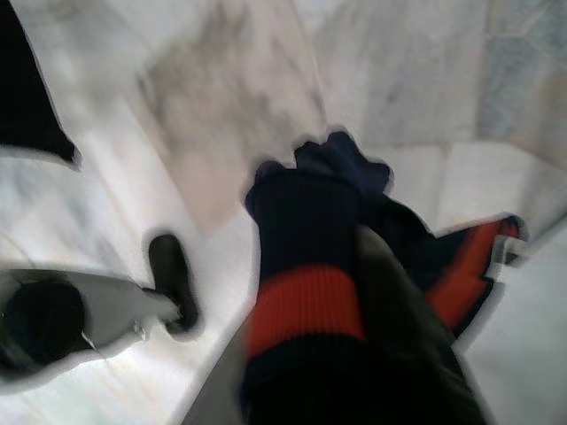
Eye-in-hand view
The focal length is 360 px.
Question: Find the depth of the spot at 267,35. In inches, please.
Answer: Estimated at 24.0 in.

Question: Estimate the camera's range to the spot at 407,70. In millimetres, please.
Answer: It's about 585 mm away.

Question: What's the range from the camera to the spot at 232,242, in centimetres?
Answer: About 62.8 cm.

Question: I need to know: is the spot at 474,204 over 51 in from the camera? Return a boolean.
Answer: False

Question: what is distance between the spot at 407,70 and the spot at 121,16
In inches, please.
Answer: That's roughly 20.5 in.

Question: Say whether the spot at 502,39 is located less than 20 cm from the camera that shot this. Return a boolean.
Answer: False

